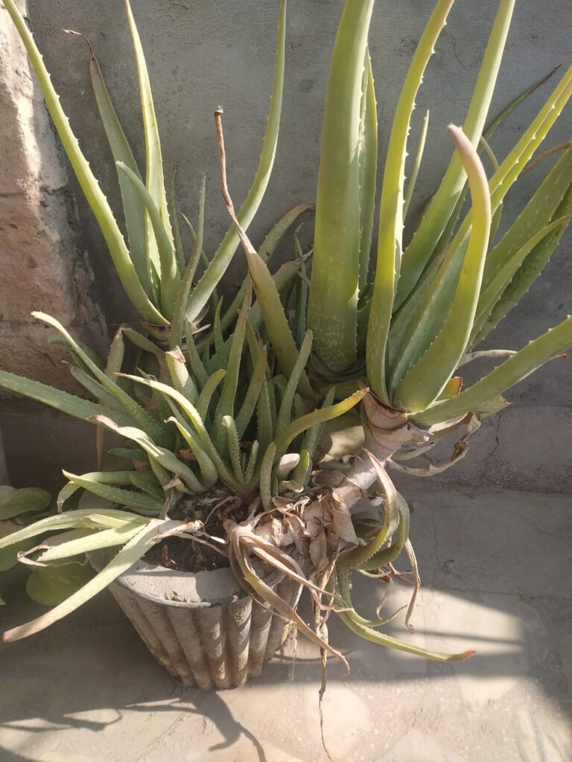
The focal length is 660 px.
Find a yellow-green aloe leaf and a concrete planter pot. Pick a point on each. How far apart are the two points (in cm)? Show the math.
Yellow-green aloe leaf: pixel (463, 301), depth ≈ 67.9 cm
Concrete planter pot: pixel (202, 622), depth ≈ 90.5 cm
Difference across the image ≈ 50.6 cm
Depth difference = 90.5 - 67.9 = 22.6 cm
Total distance = √(difference across the image² + depth difference²) = √(50.6² + 22.6²) = 55.4 cm
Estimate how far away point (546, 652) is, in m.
1.18
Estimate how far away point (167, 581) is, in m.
0.85
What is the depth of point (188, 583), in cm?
85.4
